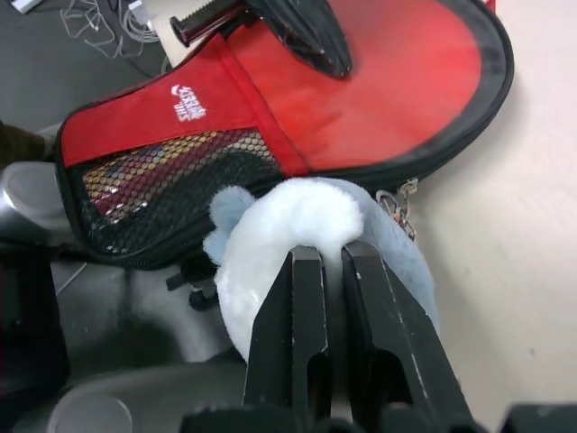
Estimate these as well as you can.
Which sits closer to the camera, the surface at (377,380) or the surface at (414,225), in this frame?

The surface at (377,380).

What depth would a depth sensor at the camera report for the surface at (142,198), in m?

0.182 m or so.

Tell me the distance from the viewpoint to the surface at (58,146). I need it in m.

The camera is 0.206 m from the surface at (58,146).

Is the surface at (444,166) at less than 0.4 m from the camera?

yep

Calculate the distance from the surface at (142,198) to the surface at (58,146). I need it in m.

They're about 0.072 m apart.

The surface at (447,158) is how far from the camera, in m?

Looks like 0.181 m.

